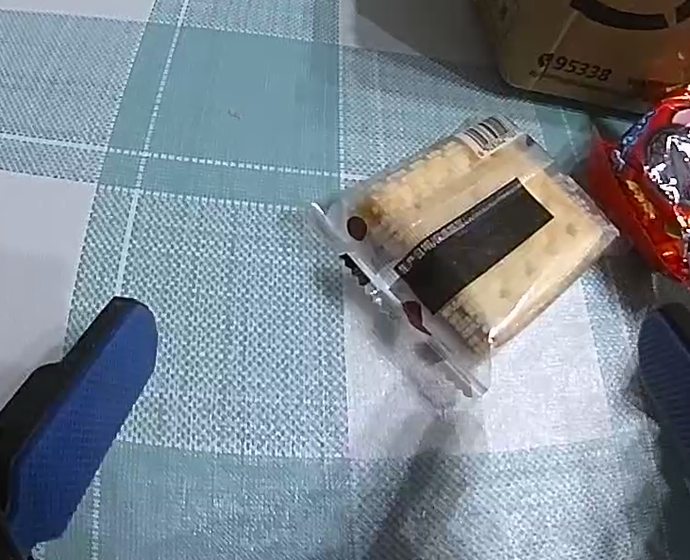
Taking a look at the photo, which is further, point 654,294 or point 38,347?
point 654,294

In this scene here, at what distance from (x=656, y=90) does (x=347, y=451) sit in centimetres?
18.4

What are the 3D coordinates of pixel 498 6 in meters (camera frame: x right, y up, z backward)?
(0.062, 0.109, -0.211)

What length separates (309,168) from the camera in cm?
18.8

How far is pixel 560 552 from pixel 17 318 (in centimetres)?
16.3

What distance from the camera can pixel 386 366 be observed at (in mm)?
163

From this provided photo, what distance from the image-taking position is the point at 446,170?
0.17 meters

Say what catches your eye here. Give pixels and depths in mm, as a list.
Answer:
- crackers (470,243): 163 mm

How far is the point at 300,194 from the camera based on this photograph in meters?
0.18

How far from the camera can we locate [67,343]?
0.15 metres

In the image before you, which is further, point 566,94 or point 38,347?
point 566,94

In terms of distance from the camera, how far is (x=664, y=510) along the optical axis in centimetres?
15.3

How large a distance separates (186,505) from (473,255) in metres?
0.10

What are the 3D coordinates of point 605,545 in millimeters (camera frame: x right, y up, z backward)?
(72, -82, -147)

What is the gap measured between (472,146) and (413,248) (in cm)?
4.4

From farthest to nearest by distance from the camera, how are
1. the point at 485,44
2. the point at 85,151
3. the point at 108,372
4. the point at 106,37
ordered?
the point at 485,44, the point at 106,37, the point at 85,151, the point at 108,372

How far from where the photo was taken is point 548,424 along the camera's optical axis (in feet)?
0.53

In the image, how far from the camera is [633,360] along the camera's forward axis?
17.6 centimetres
